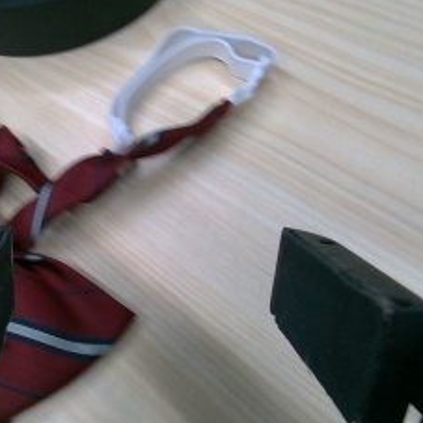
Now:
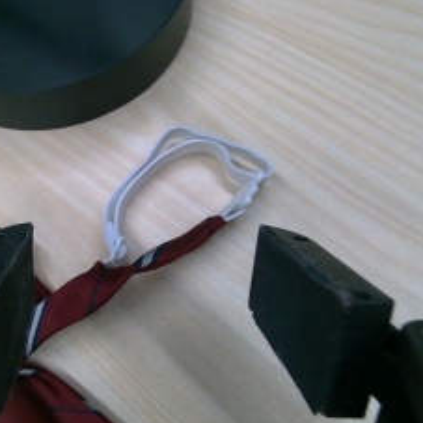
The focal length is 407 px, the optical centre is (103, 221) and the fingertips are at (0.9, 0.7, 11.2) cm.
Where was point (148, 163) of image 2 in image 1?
[152, 66]
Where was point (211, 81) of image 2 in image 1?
out of view
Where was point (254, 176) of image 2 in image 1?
[258, 63]
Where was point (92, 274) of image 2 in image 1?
[93, 161]
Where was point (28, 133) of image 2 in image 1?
[37, 59]
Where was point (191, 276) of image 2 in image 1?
[199, 166]
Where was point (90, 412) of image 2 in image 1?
[100, 296]
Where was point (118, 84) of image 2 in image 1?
out of view
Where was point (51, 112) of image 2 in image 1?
[56, 33]
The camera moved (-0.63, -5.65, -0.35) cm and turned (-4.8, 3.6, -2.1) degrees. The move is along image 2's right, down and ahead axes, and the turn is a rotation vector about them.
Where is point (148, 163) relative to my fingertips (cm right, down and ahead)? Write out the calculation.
Match in image 1: (152, 66)
Lens distortion: small
Without the rotation = (152, 66) rotated by (4.8, -3.6, 2.1) degrees = (134, 28)
Parallax in y = 28 − 163 = -135 px
Pixels from centre = 28 − 221 = -193 px
Depth = (focal length × move down − pixels from centre × move ahead) ÷ parallax = (407 × (-5.65) − (-193) × (-0.35)) ÷ (-135) = (-2299.55 − 67.55) ÷ (-135) = -2367.1 ÷ (-135) = 17.5 cm
Right of the camera = (x − centre x) × depth ÷ focal length = (148 − 103) × 17.5 ÷ 407 = 1.9 cm
Down from the camera = (y − centre y) × depth ÷ focal length = (163 − 221) × 17.5 ÷ 407 = -2.5 cm
From the fingertips = (right, down, depth) − fingertips = (1.9, -2.5, 17.5) − (0.9, 0.7, 11.2) = (1.0, -3.2, 6.3) cm
Between the fingers? no
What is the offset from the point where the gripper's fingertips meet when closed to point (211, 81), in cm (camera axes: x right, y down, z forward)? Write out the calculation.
Match in image 1: out of view, so can't triangulate
Estimated depth ≈ 19.5 cm
Right of the camera = (x − centre x) × depth ÷ focal length = (211 − 103) × 19.5 ÷ 407 = 5.2 cm
Down from the camera = (y − centre y) × depth ÷ focal length = (81 − 221) × 19.5 ÷ 407 = -6.7 cm
From the fingertips = (right, down, depth) − fingertips = (5.2, -6.7, 19.5) − (0.9, 0.7, 11.2) = (4.3, -7.4, 8.3) cm
Between the fingers? no
